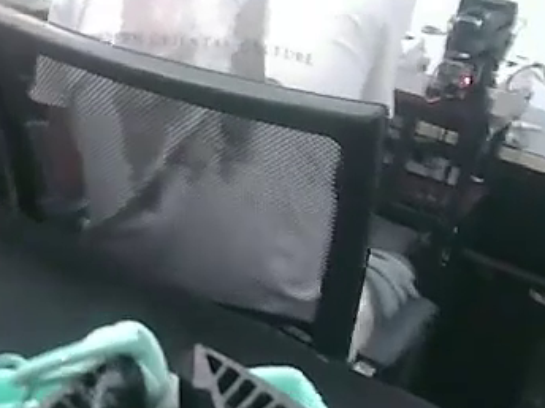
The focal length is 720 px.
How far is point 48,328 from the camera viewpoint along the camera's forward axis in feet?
1.680

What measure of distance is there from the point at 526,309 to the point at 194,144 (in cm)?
103.6

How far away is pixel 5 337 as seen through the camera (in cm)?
49.2

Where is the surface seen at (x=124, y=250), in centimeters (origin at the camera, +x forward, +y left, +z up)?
(73.5, 15.3, -4.8)

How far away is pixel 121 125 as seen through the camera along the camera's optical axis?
0.686 metres

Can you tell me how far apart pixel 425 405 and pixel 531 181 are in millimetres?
1011

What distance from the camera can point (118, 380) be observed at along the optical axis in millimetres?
118

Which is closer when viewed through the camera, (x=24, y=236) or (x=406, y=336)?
(x=24, y=236)

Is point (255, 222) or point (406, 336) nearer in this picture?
point (255, 222)

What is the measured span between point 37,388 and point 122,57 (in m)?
0.550

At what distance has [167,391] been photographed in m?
0.126

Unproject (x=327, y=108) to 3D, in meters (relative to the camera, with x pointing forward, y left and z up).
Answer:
(0.598, -0.044, 0.078)

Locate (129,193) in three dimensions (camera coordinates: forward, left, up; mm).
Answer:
(707, 142, 10)

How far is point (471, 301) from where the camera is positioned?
151.4cm

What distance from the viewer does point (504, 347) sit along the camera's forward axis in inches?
59.69

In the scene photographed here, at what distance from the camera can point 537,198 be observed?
1.427 meters

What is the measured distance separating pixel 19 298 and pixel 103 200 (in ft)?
0.645

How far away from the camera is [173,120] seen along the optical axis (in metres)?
0.665

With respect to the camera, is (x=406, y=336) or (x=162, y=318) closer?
(x=162, y=318)

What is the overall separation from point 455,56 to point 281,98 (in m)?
0.627

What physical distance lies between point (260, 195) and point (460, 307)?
983 mm
